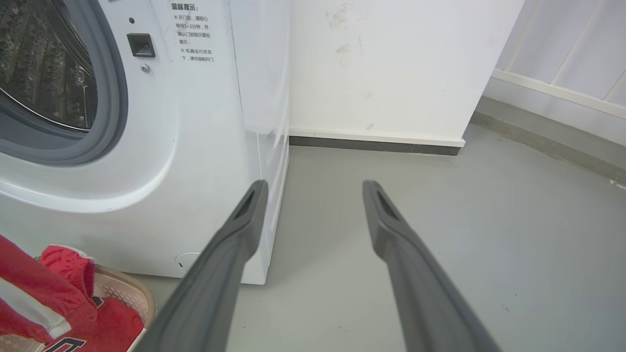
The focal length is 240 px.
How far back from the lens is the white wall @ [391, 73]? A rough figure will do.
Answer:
80 cm
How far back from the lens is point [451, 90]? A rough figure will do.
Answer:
82 cm
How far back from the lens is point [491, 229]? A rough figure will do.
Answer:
69 cm
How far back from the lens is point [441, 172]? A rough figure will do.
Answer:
89 cm
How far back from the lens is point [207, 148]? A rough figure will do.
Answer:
29 cm
